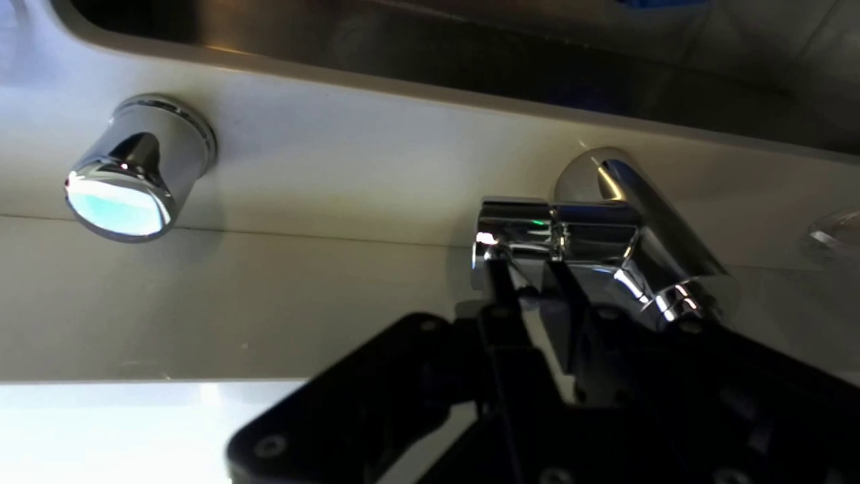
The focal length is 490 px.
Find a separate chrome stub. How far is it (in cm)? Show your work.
Location: (144, 162)
Endpoints: (98, 233), (181, 105)
Span in pixels = √((181 − 98)² + (233 − 105)²) = 153 px
Real span ≈ 6.8 cm
Depth = focal length × real span ÷ span in pixels = 490 × 6.8 ÷ 153 = 21.8 cm
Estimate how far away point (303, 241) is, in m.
0.296
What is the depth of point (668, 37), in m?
0.436
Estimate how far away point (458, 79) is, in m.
0.341
